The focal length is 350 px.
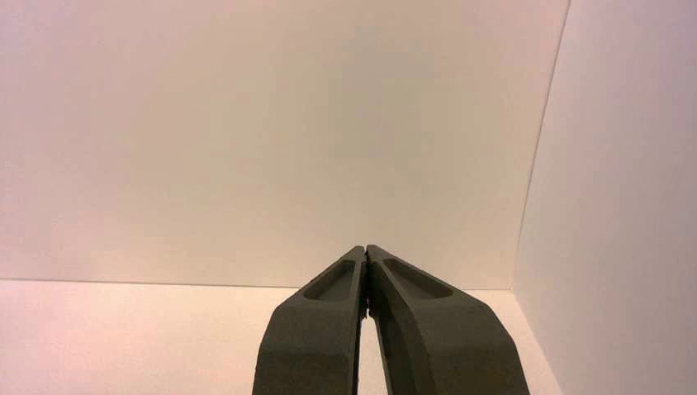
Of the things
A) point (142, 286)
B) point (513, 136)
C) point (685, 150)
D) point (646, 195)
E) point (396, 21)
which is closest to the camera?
point (685, 150)

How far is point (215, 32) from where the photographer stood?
0.52m

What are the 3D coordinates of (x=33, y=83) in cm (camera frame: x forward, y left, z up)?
(55.8, 51.1, 18.5)

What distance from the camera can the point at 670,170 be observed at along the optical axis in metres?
0.34

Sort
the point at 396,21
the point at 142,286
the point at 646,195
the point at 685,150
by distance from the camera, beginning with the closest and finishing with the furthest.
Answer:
the point at 685,150 < the point at 646,195 < the point at 396,21 < the point at 142,286

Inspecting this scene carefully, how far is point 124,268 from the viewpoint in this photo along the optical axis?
27.36 inches

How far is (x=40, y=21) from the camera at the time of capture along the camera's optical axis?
522 millimetres

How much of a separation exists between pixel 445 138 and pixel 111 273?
698mm

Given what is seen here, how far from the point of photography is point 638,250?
374mm

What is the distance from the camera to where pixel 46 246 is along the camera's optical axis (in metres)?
0.68

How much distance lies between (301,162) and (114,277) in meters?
0.47

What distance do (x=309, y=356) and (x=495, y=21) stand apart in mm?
554

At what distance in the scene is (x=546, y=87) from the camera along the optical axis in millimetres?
527

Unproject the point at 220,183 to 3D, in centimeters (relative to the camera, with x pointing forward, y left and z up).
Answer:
(61.0, 22.5, 2.4)

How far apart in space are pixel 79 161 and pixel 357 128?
0.49m

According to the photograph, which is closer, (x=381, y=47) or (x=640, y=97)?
(x=640, y=97)

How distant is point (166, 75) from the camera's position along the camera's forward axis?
1.780ft

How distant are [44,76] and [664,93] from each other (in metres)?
0.83

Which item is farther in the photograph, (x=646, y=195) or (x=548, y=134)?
(x=548, y=134)

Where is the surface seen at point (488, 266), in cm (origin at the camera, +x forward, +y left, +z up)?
(65.0, -25.8, -12.8)

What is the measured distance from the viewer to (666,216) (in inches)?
13.44

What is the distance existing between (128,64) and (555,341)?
2.542 ft
